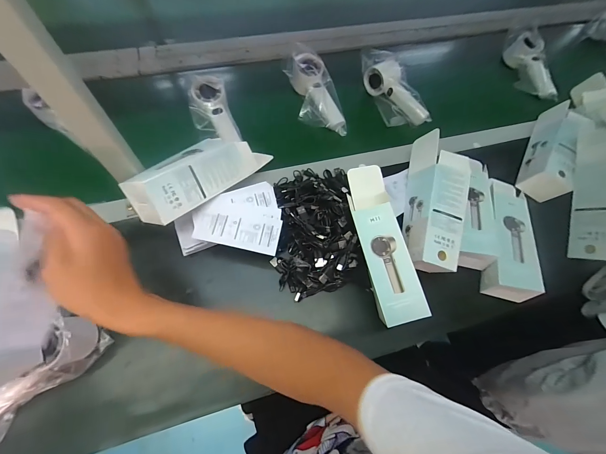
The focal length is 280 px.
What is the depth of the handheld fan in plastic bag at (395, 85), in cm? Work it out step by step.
Opposite edges: (367, 49), (411, 125)
True size ≈ 18.6 cm
Apparent size = √((411 − 367)² + (125 − 49)²) = 88 px
Distance from the camera = focal length × true size ÷ apparent size = 280 × 18.6 ÷ 88 = 59.2 cm
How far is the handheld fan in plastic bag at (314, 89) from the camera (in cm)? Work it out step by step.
Opposite edges: (300, 43), (329, 129)
True size ≈ 18.3 cm
Apparent size = √((329 − 300)² + (129 − 43)²) = 91 px
Distance from the camera = focal length × true size ÷ apparent size = 280 × 18.3 ÷ 91 = 56.3 cm
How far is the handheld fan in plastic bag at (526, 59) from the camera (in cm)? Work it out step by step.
Opposite edges: (523, 27), (541, 99)
True size ≈ 17.3 cm
Apparent size = √((541 − 523)² + (99 − 27)²) = 74 px
Distance from the camera = focal length × true size ÷ apparent size = 280 × 17.3 ÷ 74 = 65.5 cm
